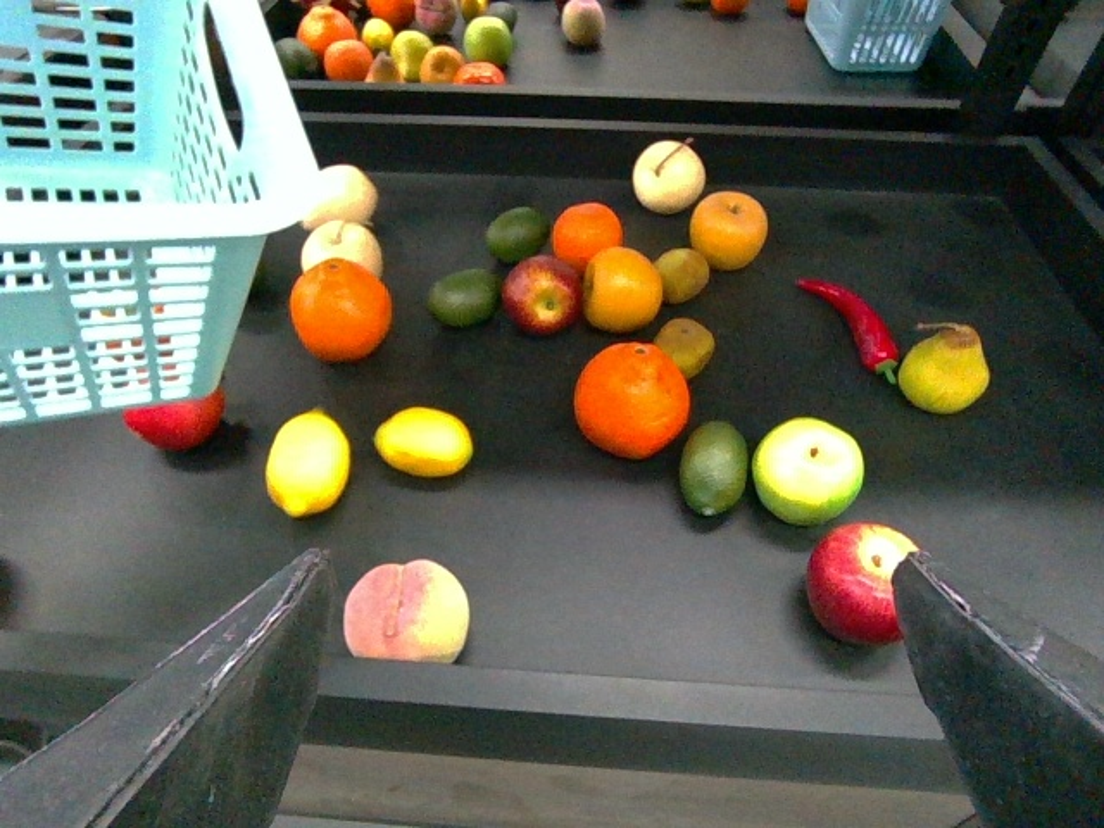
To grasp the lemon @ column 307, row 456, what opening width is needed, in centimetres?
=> 6.1 cm
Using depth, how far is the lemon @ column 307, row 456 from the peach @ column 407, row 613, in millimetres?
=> 165 mm
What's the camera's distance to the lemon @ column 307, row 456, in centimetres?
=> 53.5 cm
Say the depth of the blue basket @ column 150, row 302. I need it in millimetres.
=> 318 mm
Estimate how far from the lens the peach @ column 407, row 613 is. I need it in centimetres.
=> 44.4 cm
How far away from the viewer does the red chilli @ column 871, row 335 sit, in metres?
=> 0.677 m
